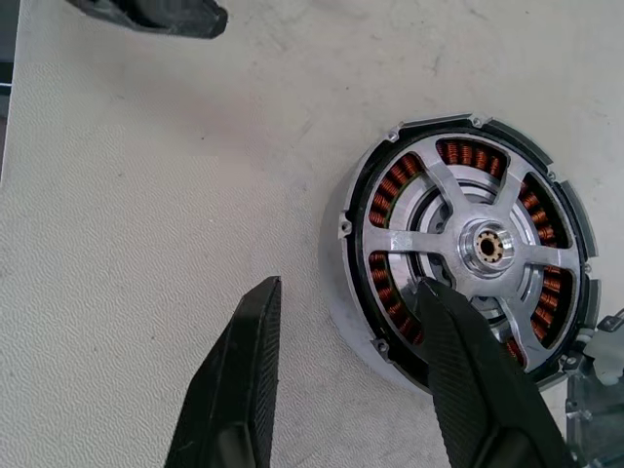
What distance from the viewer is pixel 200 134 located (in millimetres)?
142

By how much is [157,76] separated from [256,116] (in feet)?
0.131

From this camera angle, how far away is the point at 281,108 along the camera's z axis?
0.152 metres

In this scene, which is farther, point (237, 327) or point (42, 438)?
point (42, 438)

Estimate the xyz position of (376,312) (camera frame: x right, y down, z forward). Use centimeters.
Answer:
(2.0, 2.3, 10.8)

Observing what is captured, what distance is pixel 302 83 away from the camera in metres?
0.158

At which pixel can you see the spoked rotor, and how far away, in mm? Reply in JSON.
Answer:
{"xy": [477, 250], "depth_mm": 107}

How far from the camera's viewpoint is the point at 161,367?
12.2cm

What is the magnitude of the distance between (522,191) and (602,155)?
98mm

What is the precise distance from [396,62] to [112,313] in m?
0.153

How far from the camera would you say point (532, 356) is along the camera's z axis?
0.107 m

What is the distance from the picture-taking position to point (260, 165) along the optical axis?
14.5cm

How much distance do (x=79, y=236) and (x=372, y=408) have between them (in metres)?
0.115

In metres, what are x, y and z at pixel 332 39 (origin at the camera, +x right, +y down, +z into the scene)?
(0.011, -0.084, 0.166)

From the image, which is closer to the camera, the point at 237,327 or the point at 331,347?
the point at 237,327

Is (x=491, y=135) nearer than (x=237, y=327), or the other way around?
(x=237, y=327)

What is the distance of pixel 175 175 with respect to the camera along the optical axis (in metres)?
0.138

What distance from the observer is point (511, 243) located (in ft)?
0.362
